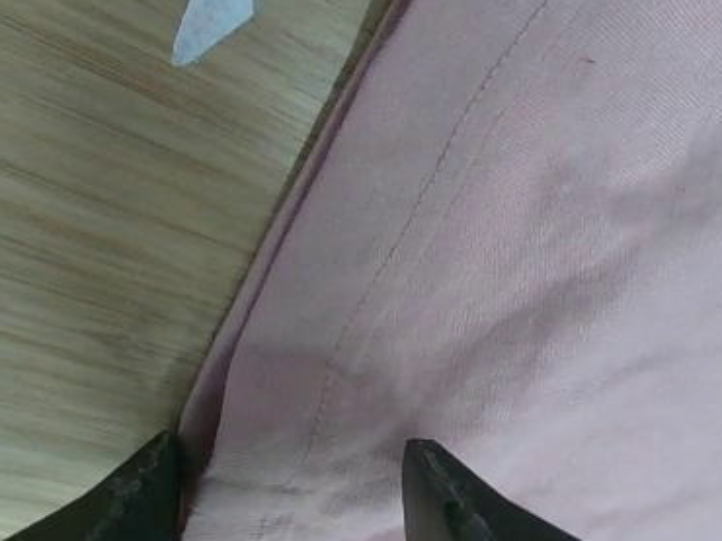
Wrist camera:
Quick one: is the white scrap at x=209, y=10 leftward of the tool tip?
Yes.
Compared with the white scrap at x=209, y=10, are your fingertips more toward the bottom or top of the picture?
Bottom.
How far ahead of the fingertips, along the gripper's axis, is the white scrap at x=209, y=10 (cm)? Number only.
2.9
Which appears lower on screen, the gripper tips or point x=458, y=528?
Point x=458, y=528.
